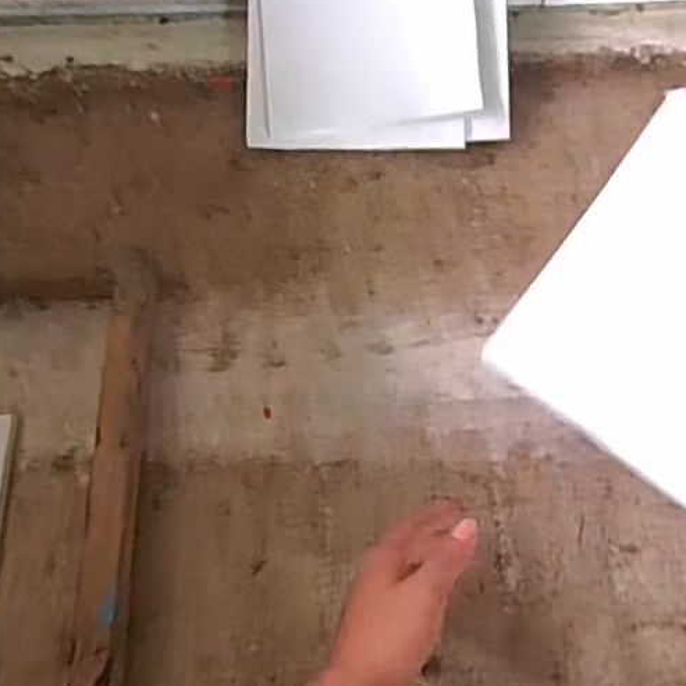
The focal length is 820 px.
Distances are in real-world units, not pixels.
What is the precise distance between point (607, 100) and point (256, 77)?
1.166ft

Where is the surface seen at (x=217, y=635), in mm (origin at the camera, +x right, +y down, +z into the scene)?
(-92, 214, 658)

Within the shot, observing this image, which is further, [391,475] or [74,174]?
[74,174]

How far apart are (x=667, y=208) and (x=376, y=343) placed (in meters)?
0.270

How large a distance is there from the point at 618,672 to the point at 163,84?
66.3cm

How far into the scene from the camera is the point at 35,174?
30.87 inches

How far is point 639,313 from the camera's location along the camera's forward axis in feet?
1.985

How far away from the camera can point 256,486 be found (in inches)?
27.30

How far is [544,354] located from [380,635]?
235mm

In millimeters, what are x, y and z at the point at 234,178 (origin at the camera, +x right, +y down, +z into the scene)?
(-103, -161, 781)

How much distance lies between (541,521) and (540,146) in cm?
35.3

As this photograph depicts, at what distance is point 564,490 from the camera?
679 millimetres

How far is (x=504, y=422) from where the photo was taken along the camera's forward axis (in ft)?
2.302

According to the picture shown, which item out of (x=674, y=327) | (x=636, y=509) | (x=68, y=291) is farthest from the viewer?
(x=68, y=291)

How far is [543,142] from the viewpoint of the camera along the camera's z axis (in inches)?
30.82

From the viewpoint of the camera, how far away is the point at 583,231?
626 mm

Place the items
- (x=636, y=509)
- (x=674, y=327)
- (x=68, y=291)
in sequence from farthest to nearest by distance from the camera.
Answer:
(x=68, y=291), (x=636, y=509), (x=674, y=327)

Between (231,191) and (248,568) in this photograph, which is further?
(231,191)

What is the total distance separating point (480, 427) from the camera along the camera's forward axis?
2.298 ft

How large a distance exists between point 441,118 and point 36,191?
0.392 m

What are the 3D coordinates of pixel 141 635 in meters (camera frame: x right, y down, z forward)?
(-0.150, 0.214, 0.660)

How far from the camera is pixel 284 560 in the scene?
0.674 m
